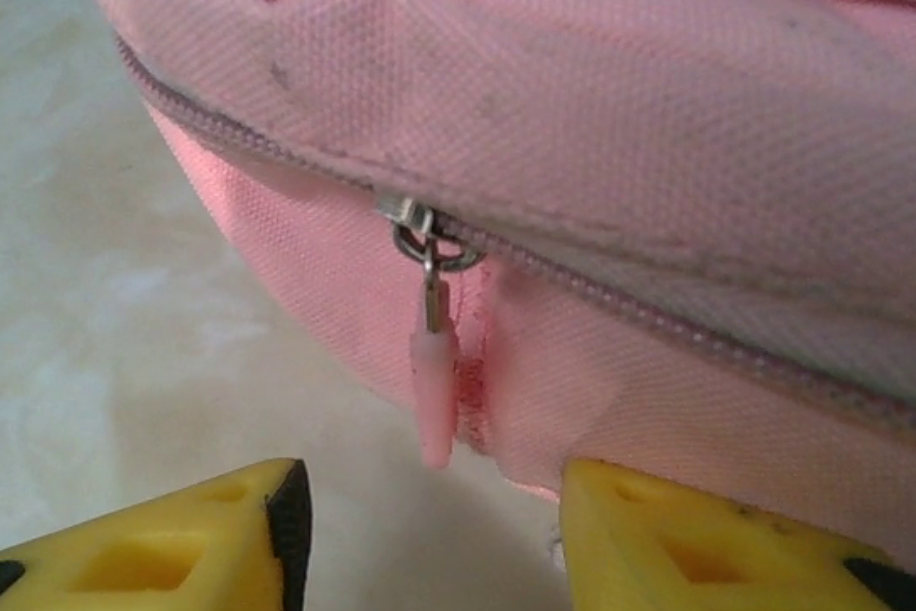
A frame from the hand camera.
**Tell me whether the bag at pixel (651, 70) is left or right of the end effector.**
right

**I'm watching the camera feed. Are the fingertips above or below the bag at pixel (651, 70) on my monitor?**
below

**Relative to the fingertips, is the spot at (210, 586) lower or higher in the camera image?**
lower

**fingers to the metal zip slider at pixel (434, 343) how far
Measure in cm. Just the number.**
2.8

